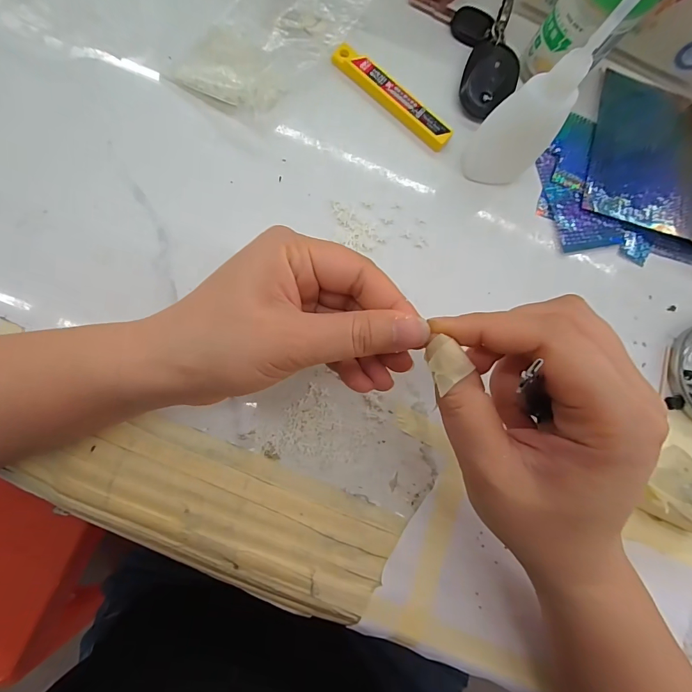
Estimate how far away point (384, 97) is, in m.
0.256
